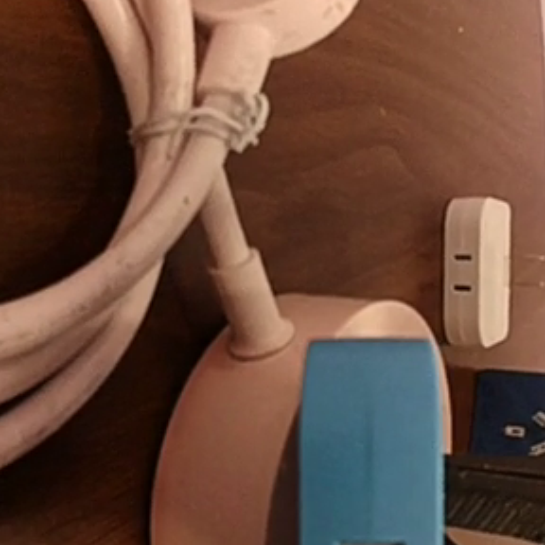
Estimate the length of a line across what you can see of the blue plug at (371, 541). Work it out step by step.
Actual size ≈ 1.6 cm
Opposite edges: (299, 541), (443, 541)
Size in pixels = 443 − 299 = 144 px
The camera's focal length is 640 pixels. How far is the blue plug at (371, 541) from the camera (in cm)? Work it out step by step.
Depth = focal length × actual size / size in pixels = 640 × 1.6 / 144 = 7.1 cm
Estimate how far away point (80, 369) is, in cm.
9.4
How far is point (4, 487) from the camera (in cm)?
8.9
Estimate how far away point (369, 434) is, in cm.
7.0
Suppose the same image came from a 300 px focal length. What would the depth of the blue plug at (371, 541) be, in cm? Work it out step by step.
Depth = focal length × actual size / size in pixels = 300 × 1.6 / 144 = 3.3 cm
